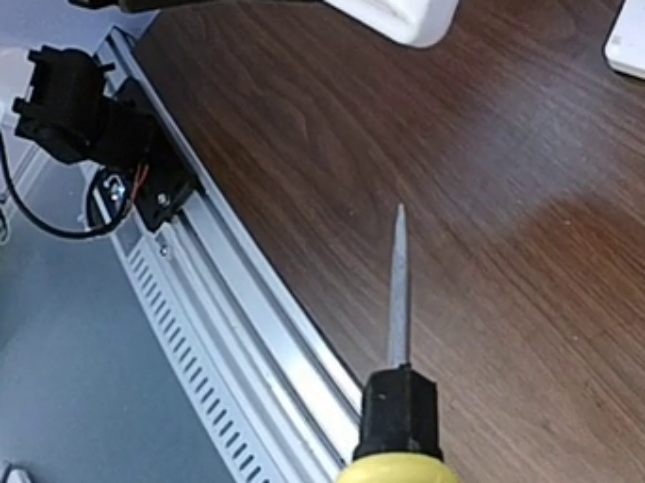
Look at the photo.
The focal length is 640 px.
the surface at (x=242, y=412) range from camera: 0.468 meters.
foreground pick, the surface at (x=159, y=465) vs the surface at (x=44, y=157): The surface at (x=159, y=465).
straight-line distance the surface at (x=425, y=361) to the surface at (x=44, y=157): 0.577 meters.
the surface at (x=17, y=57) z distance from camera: 0.487 meters.
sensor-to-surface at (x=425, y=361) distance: 0.395 meters.
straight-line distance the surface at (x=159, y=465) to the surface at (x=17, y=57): 0.360 meters.
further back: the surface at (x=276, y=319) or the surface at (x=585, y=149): The surface at (x=276, y=319).
